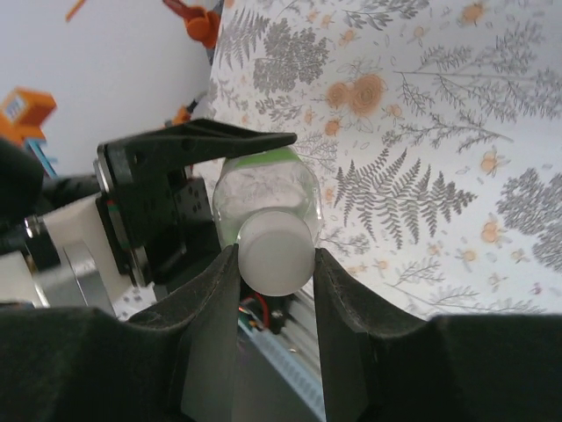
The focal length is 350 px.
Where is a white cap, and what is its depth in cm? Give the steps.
Location: (276, 246)
Edge pixels: (276, 211), (276, 295)
Apparent span = 295 − 211 = 84 px
Real span ≈ 3.5 cm
Distance from the camera = focal length × real span ÷ apparent span = 350 × 3.5 ÷ 84 = 14.6 cm
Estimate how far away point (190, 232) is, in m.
0.254
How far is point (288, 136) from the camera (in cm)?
23.9
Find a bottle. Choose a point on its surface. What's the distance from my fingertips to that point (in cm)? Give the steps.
Where the fingertips would meet: pixel (278, 254), depth ≈ 14.9 cm
Bottle: pixel (266, 197), depth ≈ 16.7 cm
Forward = object depth − fingertip depth = 16.7 − 14.9 = 1.8 cm
Right of the fingertips ≈ -0.6 cm
Down from the fingertips ≈ -2.5 cm
Straight-line distance = √(forward² + right² + down²) = √(1.8² + (-0.6)² + (-2.5)²) = 3.1 cm
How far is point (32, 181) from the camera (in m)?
0.213
